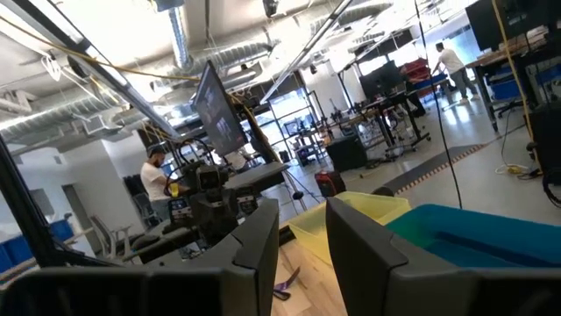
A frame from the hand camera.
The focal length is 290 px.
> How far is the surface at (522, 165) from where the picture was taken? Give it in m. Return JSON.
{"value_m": 2.43}
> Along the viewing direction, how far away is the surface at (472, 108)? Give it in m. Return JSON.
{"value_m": 4.81}
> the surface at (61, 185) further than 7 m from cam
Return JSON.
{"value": false}
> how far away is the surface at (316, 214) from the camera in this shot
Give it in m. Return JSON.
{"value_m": 0.74}
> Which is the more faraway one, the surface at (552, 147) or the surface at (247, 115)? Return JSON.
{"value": "surface at (552, 147)"}
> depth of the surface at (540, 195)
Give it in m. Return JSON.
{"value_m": 1.92}
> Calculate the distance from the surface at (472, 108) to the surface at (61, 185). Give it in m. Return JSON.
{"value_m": 7.00}
